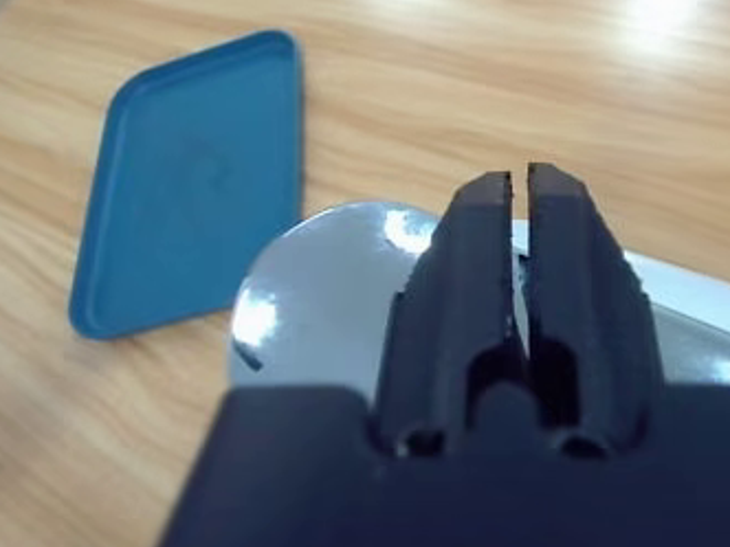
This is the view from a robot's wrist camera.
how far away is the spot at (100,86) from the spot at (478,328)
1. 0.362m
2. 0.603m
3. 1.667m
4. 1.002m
2
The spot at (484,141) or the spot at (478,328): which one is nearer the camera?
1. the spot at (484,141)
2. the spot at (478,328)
2
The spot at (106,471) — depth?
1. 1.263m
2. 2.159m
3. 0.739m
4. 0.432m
4
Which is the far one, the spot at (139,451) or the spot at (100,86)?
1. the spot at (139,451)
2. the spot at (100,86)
2
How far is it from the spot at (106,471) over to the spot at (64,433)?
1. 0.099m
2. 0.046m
2
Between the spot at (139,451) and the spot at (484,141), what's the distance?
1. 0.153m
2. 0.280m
2
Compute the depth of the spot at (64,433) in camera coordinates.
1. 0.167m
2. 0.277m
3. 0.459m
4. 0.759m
3
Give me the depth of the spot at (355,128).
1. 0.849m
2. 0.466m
2
